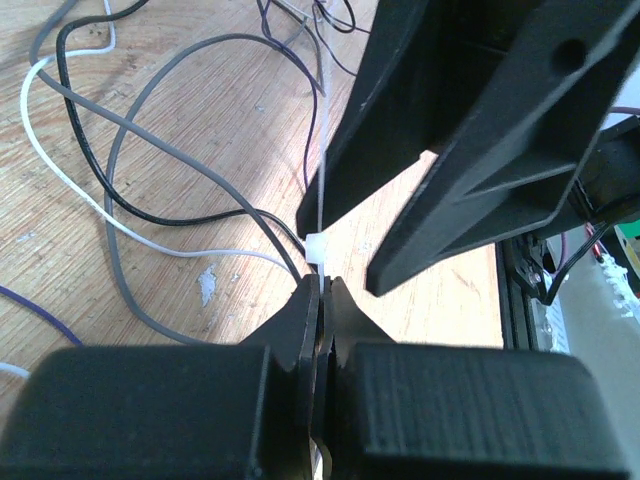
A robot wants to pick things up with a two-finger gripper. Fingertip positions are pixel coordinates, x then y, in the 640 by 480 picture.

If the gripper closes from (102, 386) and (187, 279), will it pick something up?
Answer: Yes

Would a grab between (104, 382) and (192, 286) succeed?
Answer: Yes

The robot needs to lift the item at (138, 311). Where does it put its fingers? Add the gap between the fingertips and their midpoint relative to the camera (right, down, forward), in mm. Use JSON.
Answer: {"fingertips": [[123, 361], [174, 298]], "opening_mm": 29, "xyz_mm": [-62, 31, 142]}

